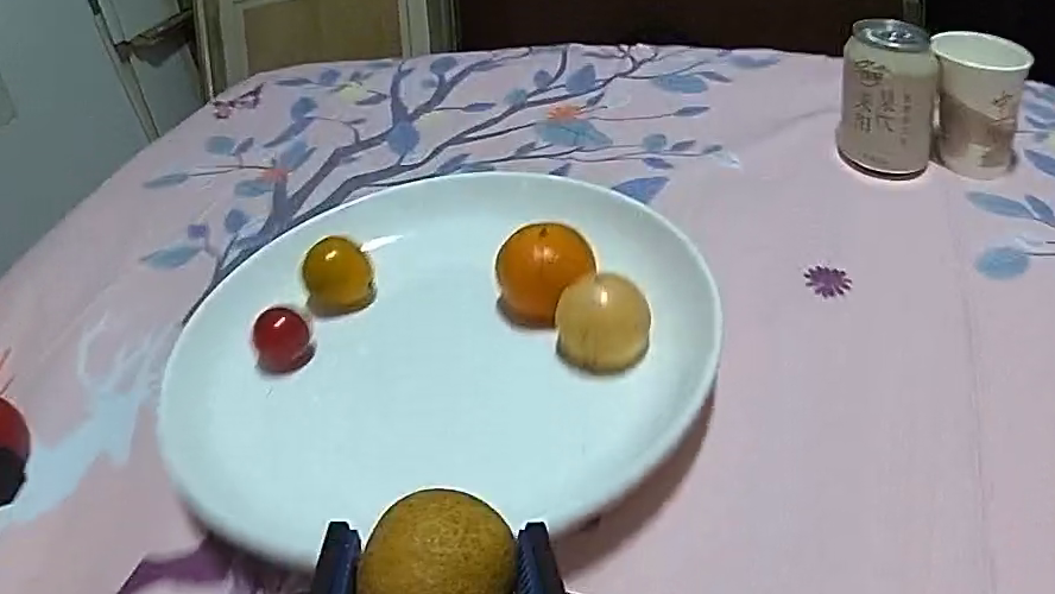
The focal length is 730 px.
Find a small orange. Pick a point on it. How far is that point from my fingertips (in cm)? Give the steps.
Where the fingertips would meet: pixel (446, 563), depth ~ 12.9 cm
Small orange: pixel (543, 256), depth ~ 33.2 cm
Forward = object depth - fingertip depth = 33.2 - 12.9 = 20.3 cm
Right of the fingertips ~ 4.6 cm
Down from the fingertips ~ -8.5 cm
Total distance = sqrt(forward**2 + right**2 + down**2) = sqrt(20.3**2 + 4.6**2 + (-8.5)**2) = 22.5 cm
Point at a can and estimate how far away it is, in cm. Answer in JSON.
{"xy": [886, 121], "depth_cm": 37.6}
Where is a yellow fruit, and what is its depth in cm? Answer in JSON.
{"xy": [437, 561], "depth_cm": 11.2}
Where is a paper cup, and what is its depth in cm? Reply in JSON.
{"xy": [985, 68], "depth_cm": 32.5}
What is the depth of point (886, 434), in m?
0.265
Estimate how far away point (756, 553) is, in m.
0.245
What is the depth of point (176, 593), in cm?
28.4
